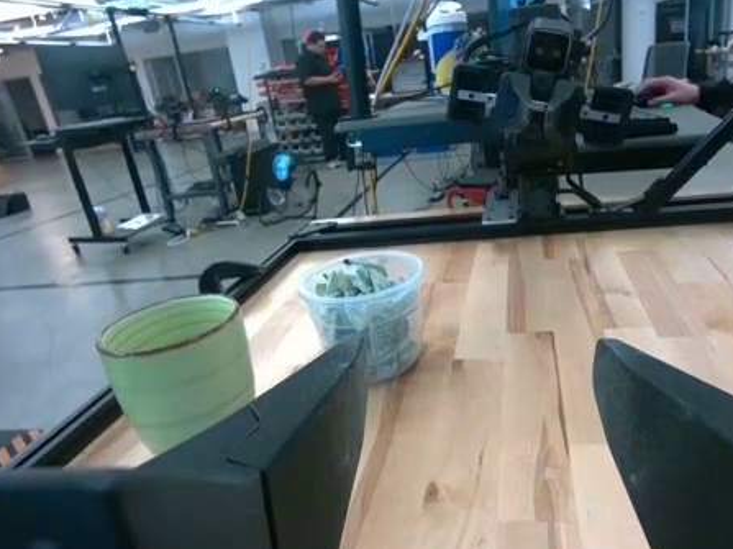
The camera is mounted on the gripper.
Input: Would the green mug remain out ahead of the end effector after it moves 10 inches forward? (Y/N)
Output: N
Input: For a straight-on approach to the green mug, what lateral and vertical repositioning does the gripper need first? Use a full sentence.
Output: The horizontal and vertical correction to target the green mug is 6.1 inches left and 4.7 inches down.
